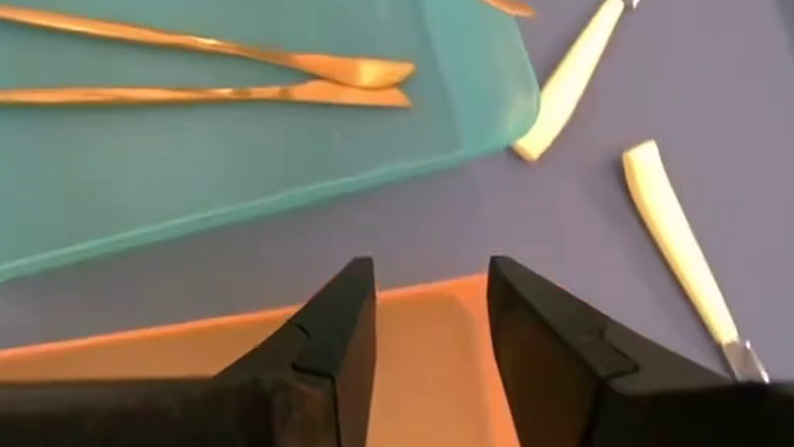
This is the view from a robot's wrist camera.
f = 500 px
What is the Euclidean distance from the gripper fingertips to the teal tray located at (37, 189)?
198 millimetres
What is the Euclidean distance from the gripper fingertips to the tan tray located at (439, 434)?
148 millimetres
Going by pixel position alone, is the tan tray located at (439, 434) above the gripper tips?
no
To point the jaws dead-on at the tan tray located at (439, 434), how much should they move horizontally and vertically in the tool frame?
right: 17 millimetres, down: 122 millimetres
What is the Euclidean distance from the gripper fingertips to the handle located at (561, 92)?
187 millimetres
